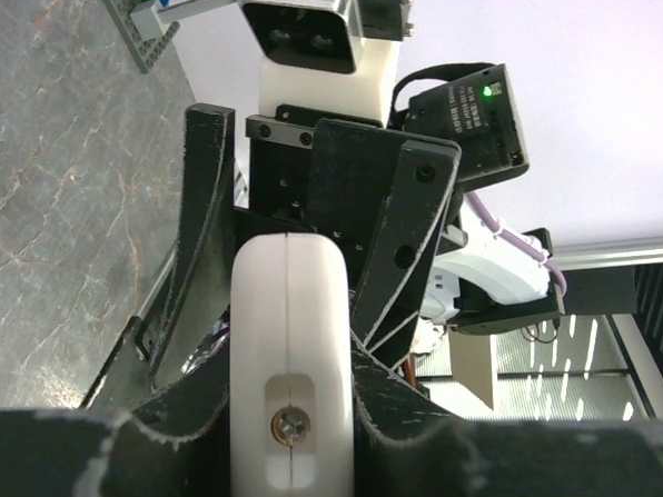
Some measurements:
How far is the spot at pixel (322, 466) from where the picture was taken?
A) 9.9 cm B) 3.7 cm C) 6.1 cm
C)
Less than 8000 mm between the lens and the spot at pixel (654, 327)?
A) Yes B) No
A)
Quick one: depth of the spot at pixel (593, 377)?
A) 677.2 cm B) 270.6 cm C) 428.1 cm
C)
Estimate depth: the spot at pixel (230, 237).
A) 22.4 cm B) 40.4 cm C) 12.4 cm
A)
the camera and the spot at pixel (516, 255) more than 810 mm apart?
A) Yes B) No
B)
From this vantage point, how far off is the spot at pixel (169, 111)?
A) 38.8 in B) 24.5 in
B)
